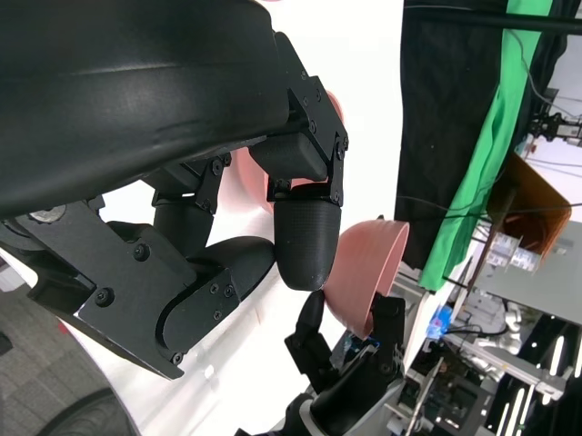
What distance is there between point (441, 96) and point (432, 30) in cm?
13.1

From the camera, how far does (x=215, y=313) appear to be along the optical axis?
0.347ft

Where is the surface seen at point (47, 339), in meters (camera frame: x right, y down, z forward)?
(-0.541, 0.265, 0.778)

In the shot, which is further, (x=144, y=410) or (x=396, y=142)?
(x=396, y=142)

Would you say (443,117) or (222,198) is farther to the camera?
(443,117)

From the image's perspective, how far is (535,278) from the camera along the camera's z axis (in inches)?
47.97

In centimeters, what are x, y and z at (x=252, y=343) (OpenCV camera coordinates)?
(-5.7, 16.6, 47.5)

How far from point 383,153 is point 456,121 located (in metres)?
0.26

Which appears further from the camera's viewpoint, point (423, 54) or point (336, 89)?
point (423, 54)

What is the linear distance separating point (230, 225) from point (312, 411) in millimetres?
184

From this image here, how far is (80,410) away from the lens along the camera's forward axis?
2.991 ft

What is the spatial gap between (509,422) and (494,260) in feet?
8.78

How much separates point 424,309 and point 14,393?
3.533ft

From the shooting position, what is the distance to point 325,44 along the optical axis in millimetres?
380

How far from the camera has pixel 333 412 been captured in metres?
0.30

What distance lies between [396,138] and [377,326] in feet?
1.38

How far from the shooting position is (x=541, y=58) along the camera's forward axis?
33.26 inches

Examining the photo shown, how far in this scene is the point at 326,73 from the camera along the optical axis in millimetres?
399

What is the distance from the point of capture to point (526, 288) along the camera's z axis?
1.21m

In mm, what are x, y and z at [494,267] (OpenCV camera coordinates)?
(704, 176, 1271)

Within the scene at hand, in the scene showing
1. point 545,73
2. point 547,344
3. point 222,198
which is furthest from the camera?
point 547,344

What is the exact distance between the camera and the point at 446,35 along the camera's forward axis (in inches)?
27.35

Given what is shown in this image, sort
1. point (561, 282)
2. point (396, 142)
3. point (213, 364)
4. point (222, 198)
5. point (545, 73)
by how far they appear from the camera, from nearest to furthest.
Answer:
point (222, 198) → point (213, 364) → point (396, 142) → point (545, 73) → point (561, 282)
